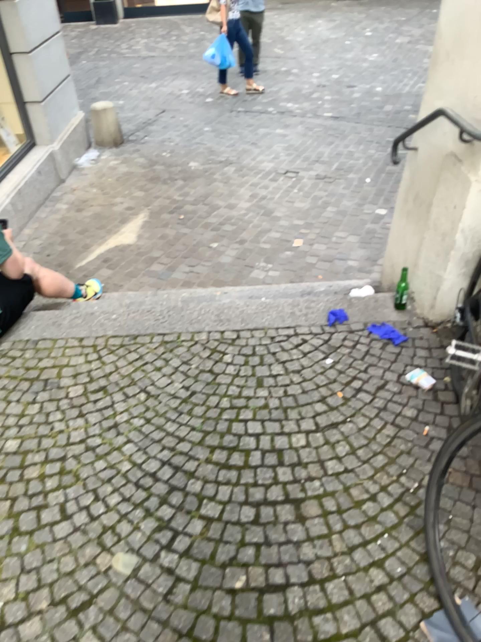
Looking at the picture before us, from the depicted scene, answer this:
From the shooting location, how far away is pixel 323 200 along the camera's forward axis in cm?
466

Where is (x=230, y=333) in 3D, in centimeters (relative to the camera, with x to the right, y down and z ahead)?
(-4, 9, 248)

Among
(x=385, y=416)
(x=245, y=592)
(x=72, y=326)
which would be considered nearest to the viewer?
(x=245, y=592)

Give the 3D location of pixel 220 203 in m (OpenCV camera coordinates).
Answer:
(-0.17, -0.99, 4.72)

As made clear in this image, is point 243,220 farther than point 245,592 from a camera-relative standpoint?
Yes

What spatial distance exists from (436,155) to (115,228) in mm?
2775

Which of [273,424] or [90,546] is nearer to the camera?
[90,546]

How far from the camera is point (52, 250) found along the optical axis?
13.1ft

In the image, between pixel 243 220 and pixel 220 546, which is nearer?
pixel 220 546

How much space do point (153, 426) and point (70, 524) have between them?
46cm

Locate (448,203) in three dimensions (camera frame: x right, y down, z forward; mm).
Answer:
(869, -461, 2193)

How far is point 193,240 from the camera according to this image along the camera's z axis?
13.5 feet

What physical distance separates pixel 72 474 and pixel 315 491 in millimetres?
834

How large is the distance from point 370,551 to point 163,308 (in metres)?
1.53

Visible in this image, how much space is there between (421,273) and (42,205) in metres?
3.61

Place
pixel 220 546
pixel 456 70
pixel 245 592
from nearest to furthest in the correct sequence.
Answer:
pixel 245 592, pixel 220 546, pixel 456 70

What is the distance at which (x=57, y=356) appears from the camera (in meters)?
2.38

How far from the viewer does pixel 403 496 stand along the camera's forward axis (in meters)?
1.69

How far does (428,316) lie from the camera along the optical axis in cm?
238

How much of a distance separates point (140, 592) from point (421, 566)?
794 millimetres

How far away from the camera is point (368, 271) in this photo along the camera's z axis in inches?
145

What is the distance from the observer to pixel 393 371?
2195 millimetres

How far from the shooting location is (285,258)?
3869mm
